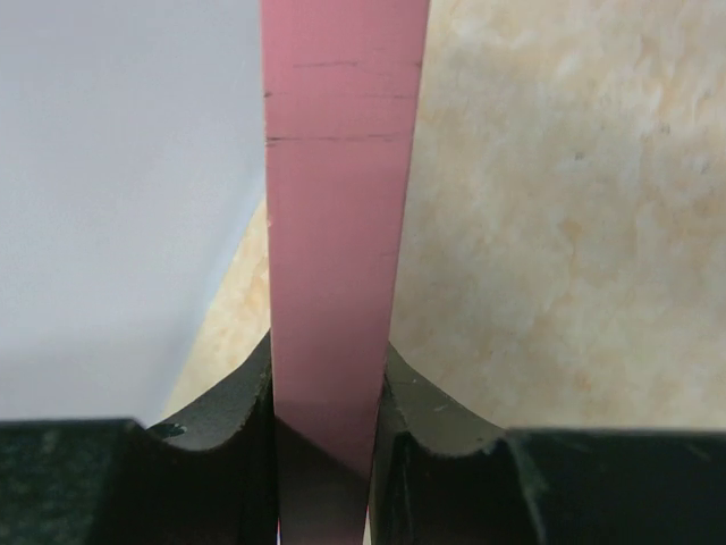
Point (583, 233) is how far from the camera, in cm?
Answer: About 37cm
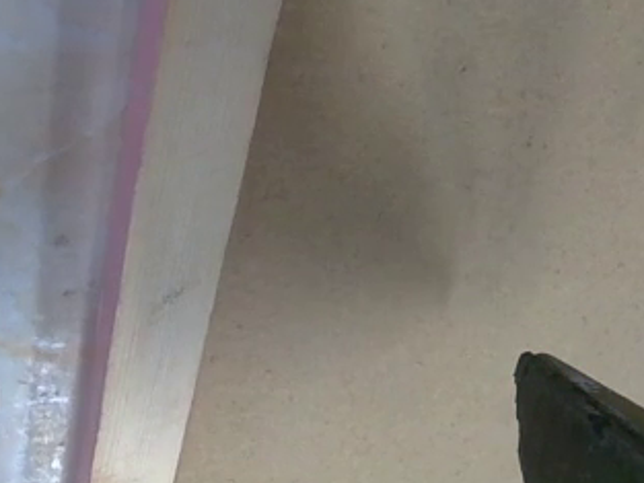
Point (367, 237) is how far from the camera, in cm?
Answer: About 16cm
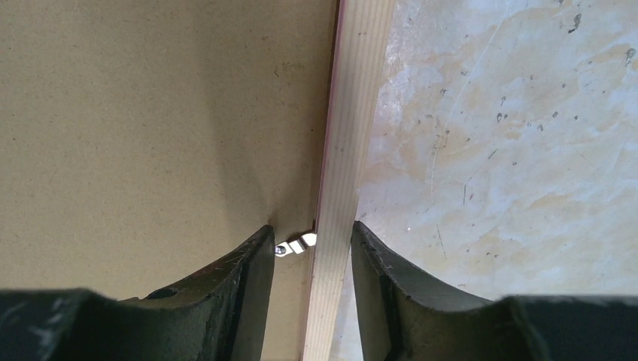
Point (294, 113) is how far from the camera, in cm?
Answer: About 13cm
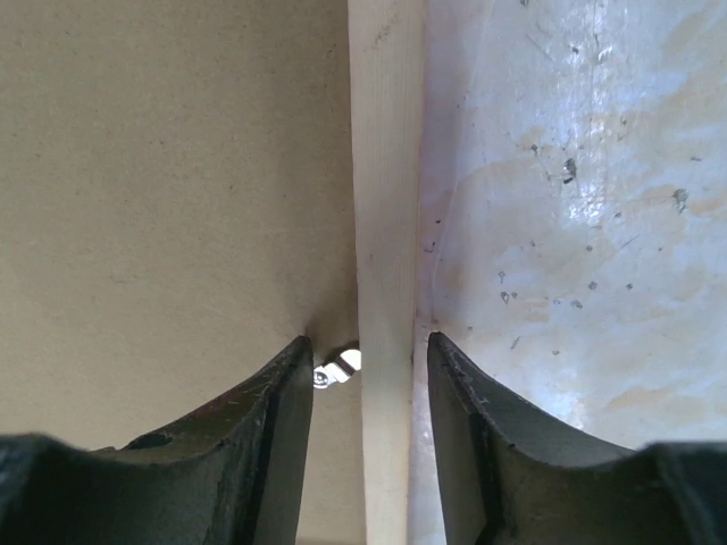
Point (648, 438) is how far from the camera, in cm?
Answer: About 16cm
